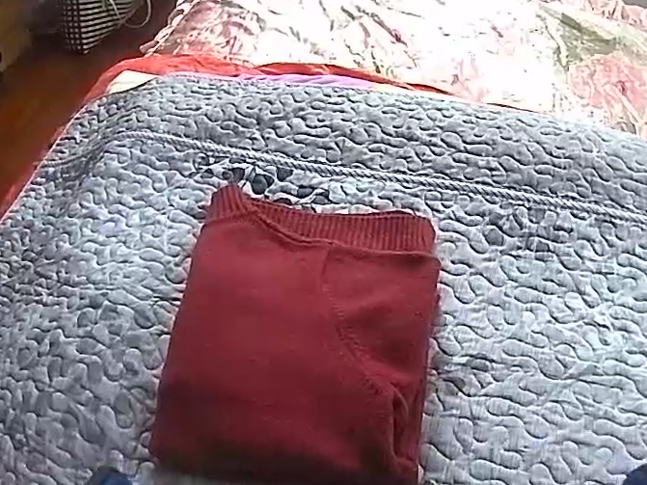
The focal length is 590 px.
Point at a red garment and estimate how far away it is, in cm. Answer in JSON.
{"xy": [297, 354], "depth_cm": 56.0}
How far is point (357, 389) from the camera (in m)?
0.532
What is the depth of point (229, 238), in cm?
63.2
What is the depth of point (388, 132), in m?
0.724
